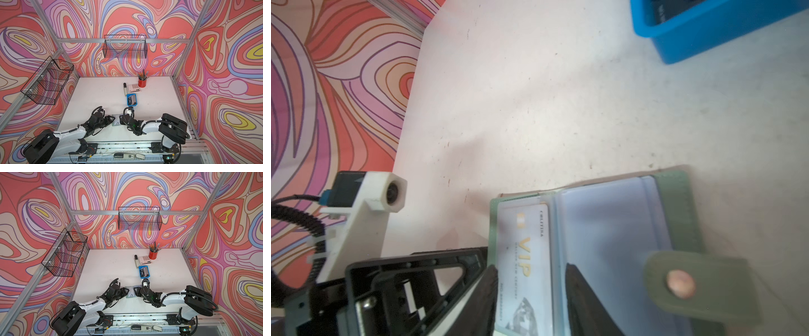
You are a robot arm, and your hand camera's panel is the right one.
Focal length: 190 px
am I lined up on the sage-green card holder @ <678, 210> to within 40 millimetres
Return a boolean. false
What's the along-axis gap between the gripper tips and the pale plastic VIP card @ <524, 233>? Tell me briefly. 54 millimetres forward.
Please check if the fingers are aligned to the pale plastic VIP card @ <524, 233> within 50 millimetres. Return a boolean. true
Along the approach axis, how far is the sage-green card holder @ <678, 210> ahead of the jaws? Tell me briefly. About 14 millimetres along the axis.
